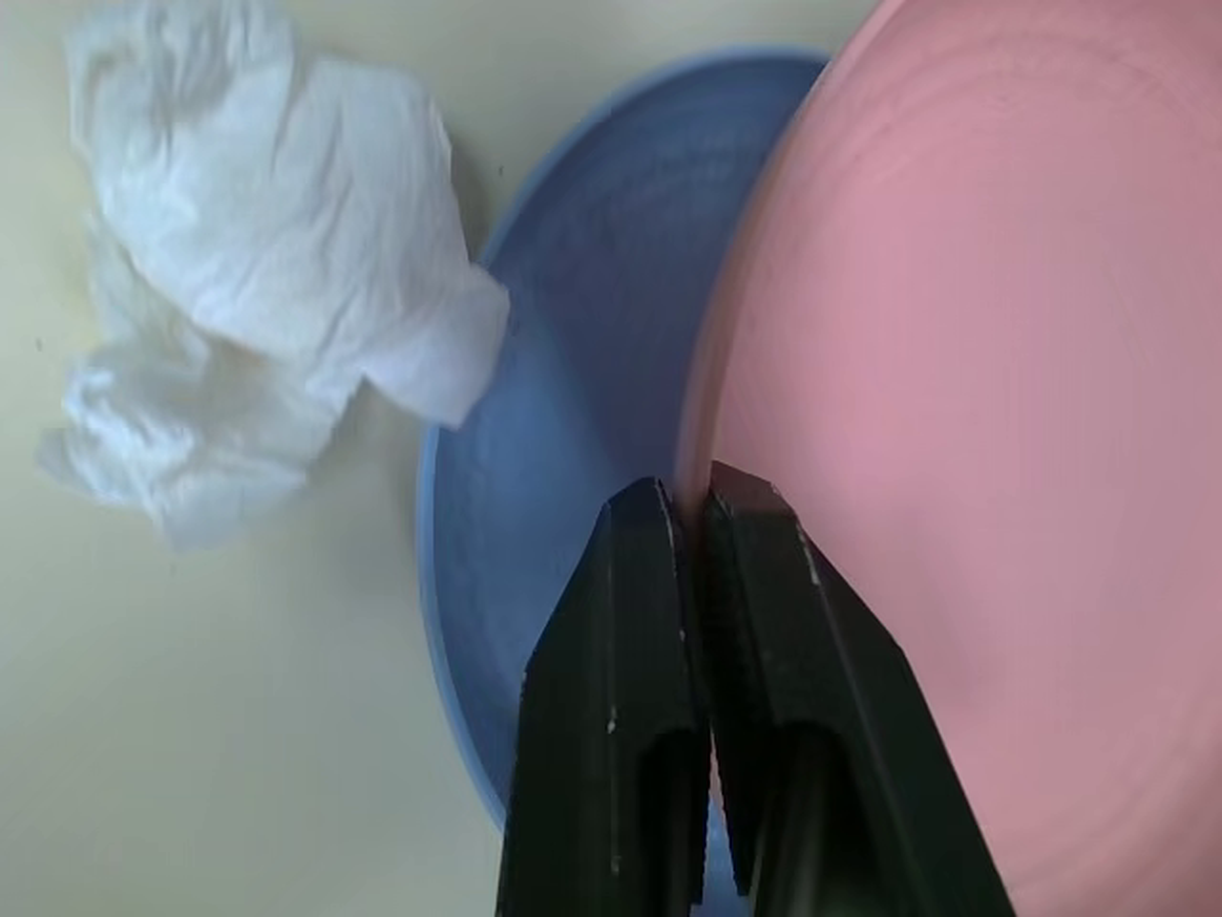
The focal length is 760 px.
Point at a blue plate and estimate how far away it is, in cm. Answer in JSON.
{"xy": [613, 239], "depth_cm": 16.2}
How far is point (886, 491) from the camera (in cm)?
12.3
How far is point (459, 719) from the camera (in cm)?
14.1
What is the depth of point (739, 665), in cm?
6.6
